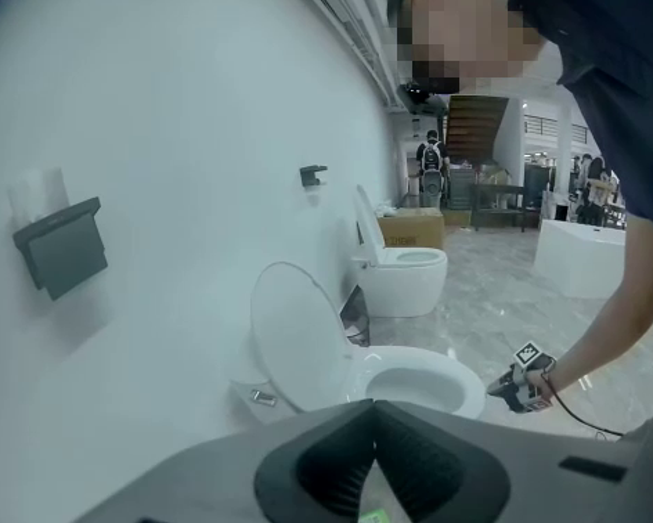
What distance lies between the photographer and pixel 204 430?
52.0cm

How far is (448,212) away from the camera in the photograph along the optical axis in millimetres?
3870

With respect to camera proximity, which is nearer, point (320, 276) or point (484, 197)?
point (320, 276)

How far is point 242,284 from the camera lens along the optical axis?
79.7cm

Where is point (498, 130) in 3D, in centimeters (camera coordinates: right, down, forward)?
(381.1, -331.3, 360.4)

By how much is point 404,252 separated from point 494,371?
107.6 cm

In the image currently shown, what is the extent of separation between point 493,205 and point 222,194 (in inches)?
186.70

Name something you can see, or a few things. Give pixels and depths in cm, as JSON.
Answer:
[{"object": "toilet", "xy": [412, 382], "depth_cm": 62.1}]

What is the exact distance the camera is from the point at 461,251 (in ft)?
8.428

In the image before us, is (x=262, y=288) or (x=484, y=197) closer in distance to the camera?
(x=262, y=288)

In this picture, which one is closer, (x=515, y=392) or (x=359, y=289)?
(x=515, y=392)

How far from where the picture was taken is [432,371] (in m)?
0.578

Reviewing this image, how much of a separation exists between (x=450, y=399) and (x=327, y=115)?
1941mm

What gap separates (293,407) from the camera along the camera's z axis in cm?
45.8

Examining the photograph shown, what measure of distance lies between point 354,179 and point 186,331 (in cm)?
197.6

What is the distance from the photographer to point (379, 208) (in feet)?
7.382

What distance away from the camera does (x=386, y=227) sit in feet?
6.403

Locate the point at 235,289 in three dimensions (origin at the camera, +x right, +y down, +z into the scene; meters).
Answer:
(-0.336, 0.097, 0.762)
